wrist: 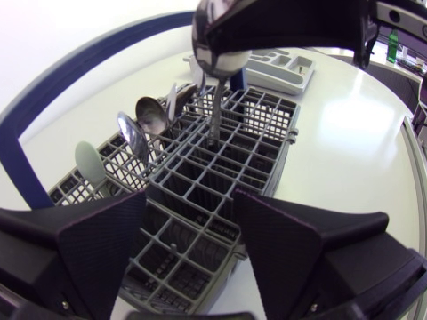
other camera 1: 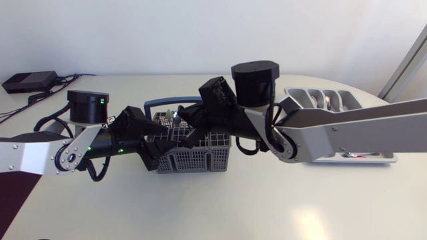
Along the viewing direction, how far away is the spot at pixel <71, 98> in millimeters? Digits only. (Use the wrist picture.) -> 498
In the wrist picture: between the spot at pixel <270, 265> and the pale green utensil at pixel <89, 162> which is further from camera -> pale green utensil at pixel <89, 162>
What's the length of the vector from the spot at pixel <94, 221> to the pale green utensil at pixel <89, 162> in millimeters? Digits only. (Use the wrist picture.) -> 89
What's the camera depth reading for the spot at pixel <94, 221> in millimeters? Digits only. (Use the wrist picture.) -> 52
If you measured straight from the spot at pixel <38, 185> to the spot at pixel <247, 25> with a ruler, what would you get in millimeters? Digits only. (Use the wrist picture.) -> 110
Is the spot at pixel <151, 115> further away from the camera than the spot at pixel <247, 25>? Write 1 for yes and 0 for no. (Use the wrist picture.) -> 1
